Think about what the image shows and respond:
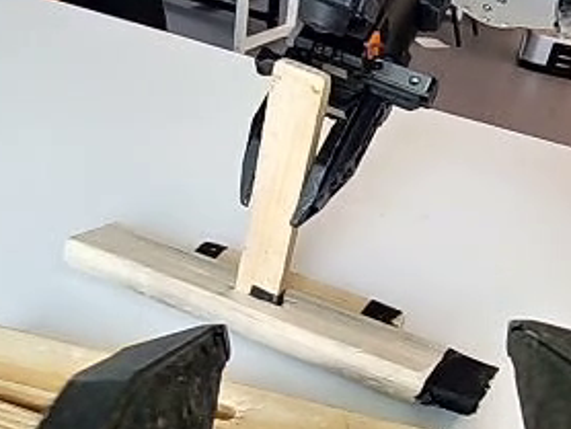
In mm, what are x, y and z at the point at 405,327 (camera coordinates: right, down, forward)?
(66, 62, 331)

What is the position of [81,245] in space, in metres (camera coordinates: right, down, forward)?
(-0.111, 0.018, 0.356)

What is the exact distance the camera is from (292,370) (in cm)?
30.6

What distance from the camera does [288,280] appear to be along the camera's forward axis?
35.3 cm

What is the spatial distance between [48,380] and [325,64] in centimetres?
19.2

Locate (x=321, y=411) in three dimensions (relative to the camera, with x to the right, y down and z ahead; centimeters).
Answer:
(1.5, 8.2, 25.1)

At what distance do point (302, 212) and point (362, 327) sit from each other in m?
0.066

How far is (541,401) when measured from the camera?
0.081 meters

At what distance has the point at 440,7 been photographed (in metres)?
0.348

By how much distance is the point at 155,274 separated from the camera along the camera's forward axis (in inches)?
13.19

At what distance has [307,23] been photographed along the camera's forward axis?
0.972ft

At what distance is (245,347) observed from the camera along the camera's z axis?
316mm

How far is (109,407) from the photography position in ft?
0.224

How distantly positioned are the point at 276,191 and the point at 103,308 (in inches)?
4.35

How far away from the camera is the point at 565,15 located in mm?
327
